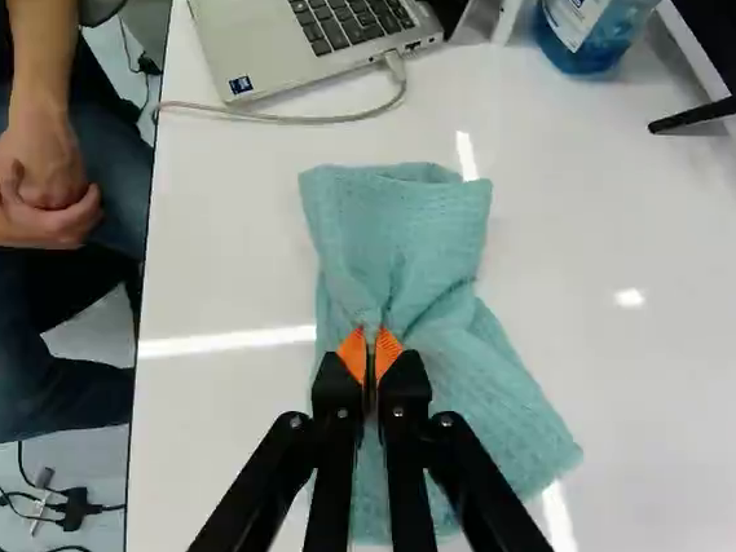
How far does the open laptop located at [220, 32] lie from the point of view of this shot?
305 mm
Depth check: which is nearer the camera, the surface at [568, 503] or the surface at [74, 3]?
The surface at [568, 503]
Can you tell how far the green towel located at [453, 385] is from the camera?
181 mm
what depth is the surface at [229, 522] at
86 mm
Is it the case that the surface at [554, 435] is closer to the camera than the surface at [234, 89]? Return a boolean.
True
Please compare the surface at [115, 35] and the surface at [320, 113] and say which is nearer to the camera.
The surface at [320, 113]
